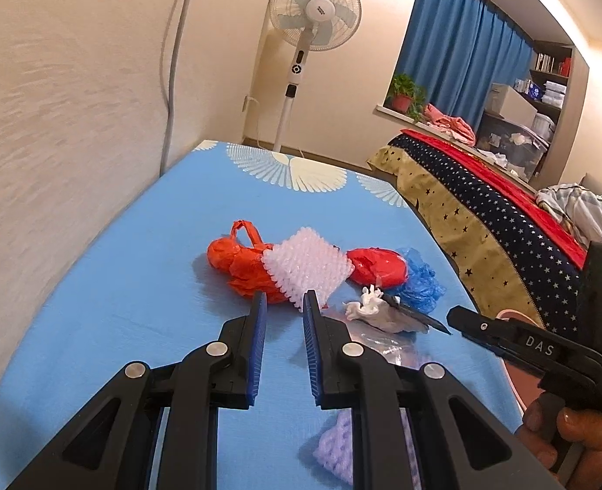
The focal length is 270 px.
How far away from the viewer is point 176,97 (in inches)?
12.84

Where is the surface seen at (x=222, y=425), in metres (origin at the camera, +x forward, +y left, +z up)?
(0.140, 0.048, -0.118)

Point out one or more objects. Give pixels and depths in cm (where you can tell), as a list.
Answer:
- white foam net (308,270)
- orange bag (241,265): 21.5 cm
- fan (312,16): 86.3 cm
- white tissue (366,306): 23.4 cm

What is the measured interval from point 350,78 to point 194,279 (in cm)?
154.8

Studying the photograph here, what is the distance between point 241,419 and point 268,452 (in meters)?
0.029

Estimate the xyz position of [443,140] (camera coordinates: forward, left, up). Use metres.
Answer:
(1.589, -1.008, 0.714)

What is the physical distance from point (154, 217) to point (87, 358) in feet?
0.613

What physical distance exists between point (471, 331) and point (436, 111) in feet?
7.094

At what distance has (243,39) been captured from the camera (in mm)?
648

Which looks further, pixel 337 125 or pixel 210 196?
pixel 337 125

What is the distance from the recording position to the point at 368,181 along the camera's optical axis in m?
0.598

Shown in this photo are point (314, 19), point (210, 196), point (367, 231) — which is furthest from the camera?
point (314, 19)

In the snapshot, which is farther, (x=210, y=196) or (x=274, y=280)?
(x=210, y=196)

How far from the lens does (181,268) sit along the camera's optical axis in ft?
0.785

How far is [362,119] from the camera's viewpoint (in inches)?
59.44

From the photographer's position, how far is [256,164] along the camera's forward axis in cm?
51.0

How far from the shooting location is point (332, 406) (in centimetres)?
6.8

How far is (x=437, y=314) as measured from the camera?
0.963 ft
